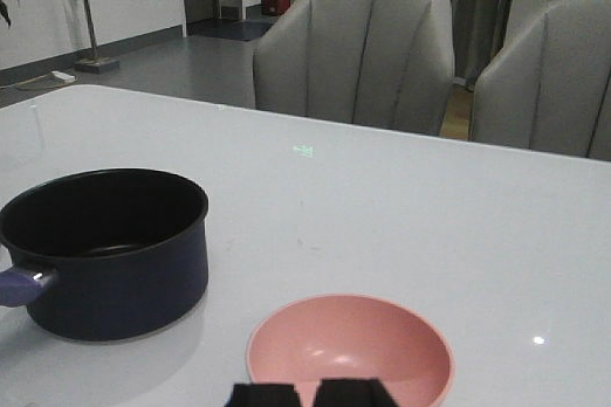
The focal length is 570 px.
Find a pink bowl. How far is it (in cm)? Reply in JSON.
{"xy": [333, 336], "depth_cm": 43.8}
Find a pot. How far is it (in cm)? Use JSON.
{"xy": [105, 245], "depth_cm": 58.1}
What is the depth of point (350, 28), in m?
1.37
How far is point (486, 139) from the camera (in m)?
1.19
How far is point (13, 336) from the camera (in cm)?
47.8
